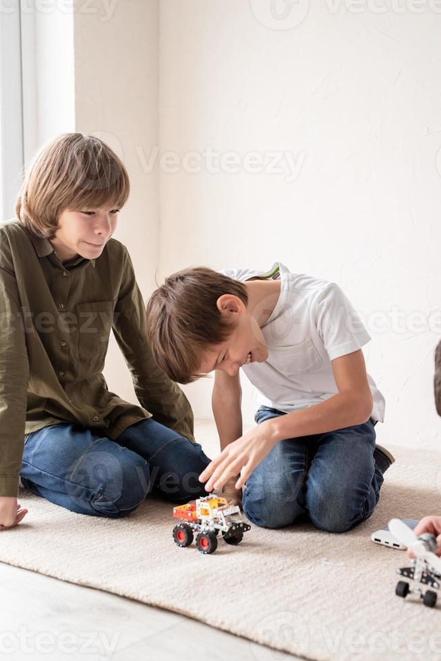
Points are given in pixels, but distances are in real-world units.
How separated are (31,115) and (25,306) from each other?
101 cm

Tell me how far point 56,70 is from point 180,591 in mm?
1623

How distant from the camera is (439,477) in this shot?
162cm

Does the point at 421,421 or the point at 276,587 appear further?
the point at 421,421

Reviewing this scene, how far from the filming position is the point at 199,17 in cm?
225

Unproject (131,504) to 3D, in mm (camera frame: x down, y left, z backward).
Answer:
(313, 160, -1299)

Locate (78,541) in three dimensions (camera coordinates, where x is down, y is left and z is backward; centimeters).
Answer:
(34, 23, -118)

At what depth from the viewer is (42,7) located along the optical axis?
2.08 m

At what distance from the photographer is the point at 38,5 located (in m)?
2.08

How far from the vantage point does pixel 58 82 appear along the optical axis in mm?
2088

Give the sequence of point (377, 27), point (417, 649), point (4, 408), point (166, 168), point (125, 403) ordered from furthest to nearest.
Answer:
point (166, 168) → point (377, 27) → point (125, 403) → point (4, 408) → point (417, 649)

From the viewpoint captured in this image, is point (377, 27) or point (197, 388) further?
point (197, 388)

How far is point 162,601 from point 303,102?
5.04ft

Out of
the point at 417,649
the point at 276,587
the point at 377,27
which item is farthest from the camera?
the point at 377,27

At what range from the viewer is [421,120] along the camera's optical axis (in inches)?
73.6

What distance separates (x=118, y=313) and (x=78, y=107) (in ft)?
2.75

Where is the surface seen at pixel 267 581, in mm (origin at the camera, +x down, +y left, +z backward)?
(350, -65, -1006)

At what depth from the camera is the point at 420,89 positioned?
1.86 metres

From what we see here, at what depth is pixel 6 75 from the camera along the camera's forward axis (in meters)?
2.06

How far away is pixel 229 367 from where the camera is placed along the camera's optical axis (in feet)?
3.83

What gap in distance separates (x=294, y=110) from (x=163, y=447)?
112 centimetres

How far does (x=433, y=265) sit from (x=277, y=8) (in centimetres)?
87

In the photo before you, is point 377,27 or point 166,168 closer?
point 377,27
